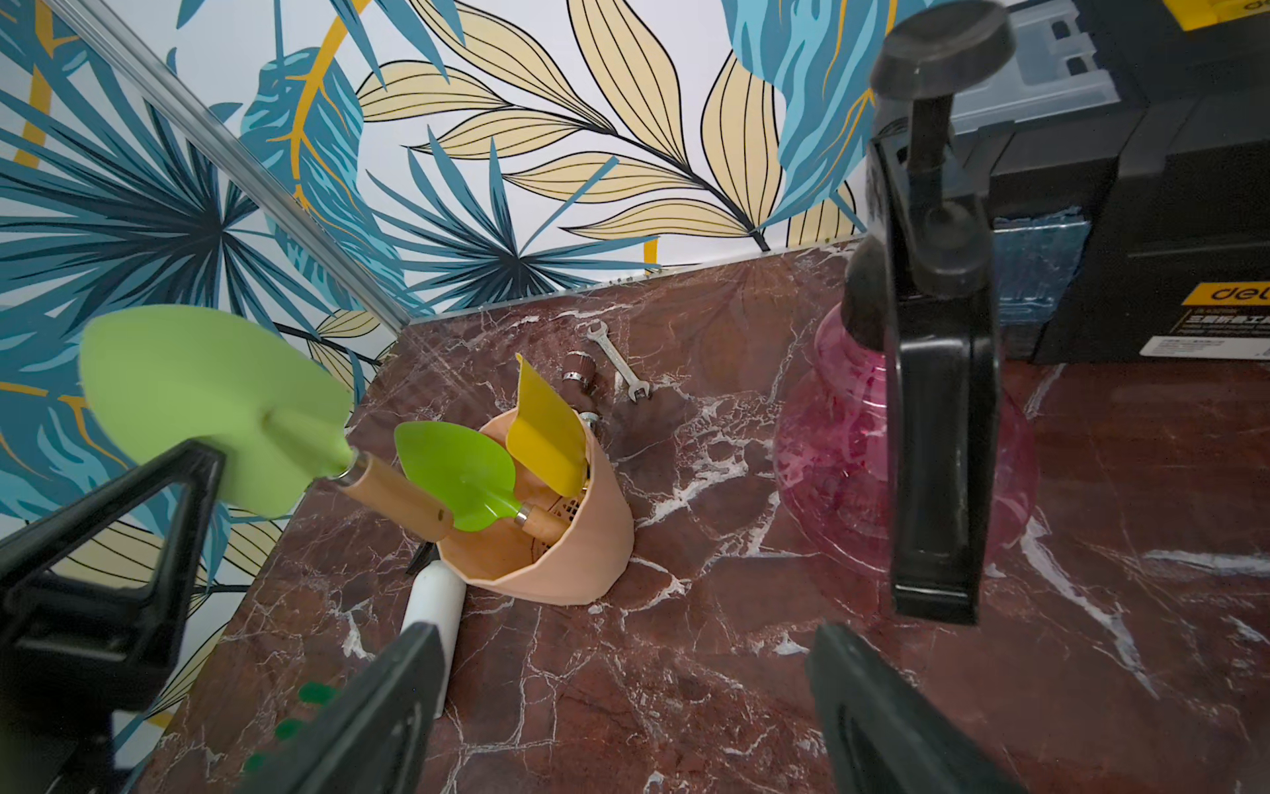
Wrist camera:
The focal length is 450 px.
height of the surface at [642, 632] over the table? The surface at [642, 632] is 0.0 in above the table.
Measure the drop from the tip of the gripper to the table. The tool tip's height over the table is 10.6 in.
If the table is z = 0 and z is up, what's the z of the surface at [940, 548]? The surface at [940, 548] is 6.9 in above the table.
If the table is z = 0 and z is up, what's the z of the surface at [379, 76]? The surface at [379, 76] is 11.9 in above the table.
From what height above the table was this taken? The lens's height over the table is 14.5 in.
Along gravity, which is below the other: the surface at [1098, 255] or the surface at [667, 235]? Of the surface at [1098, 255] and the surface at [667, 235], the surface at [667, 235] is lower.
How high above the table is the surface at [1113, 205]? The surface at [1113, 205] is 5.8 in above the table.
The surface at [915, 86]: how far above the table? Measured up from the table, the surface at [915, 86] is at 11.6 in.
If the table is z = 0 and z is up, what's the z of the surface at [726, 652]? The surface at [726, 652] is 0.0 in above the table.
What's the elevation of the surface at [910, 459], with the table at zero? Measured up from the table, the surface at [910, 459] is at 8.2 in.
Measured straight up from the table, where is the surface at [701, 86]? Relative to the table, the height of the surface at [701, 86] is 7.1 in.
